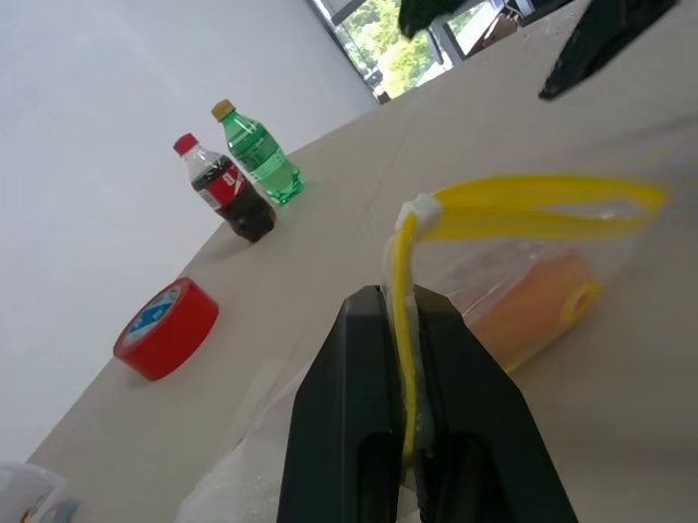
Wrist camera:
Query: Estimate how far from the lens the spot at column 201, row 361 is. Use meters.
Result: ~0.409m
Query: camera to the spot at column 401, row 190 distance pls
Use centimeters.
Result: ~40.2cm
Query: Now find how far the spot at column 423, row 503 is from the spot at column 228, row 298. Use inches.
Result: ~17.5in
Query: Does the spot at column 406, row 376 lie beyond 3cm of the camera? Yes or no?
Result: Yes
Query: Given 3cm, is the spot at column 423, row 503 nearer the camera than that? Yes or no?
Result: No
